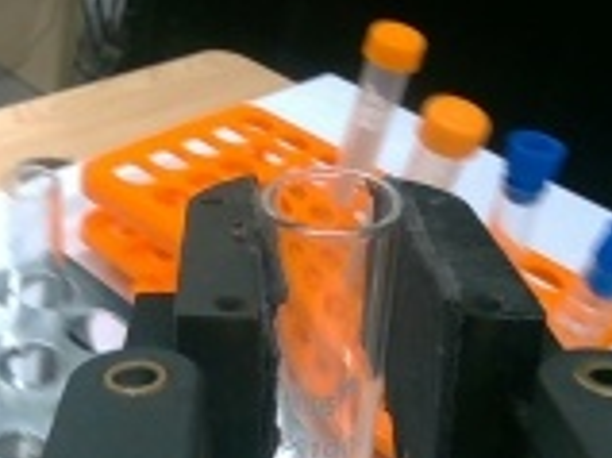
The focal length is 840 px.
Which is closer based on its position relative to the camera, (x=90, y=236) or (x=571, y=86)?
(x=90, y=236)

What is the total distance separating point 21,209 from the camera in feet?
0.72

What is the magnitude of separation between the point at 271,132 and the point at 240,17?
1.13 m

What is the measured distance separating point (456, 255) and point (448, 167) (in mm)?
192

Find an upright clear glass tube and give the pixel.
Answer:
(325,413)

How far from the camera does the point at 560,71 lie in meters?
1.17

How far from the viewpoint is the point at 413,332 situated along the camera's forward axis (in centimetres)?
9.3

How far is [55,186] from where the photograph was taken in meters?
0.22

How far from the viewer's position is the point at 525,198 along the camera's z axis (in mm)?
275

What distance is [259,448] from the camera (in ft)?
0.27

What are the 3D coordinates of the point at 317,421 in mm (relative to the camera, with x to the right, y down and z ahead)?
(1, 21, 91)

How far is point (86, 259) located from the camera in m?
0.38

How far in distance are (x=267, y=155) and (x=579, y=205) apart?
234 millimetres

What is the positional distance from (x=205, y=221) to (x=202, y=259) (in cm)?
1.1

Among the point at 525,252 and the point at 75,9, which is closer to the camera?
the point at 525,252

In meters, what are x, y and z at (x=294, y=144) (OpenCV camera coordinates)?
(-0.007, -0.043, 0.424)

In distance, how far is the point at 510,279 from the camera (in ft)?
0.29

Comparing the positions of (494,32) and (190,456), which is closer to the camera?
(190,456)
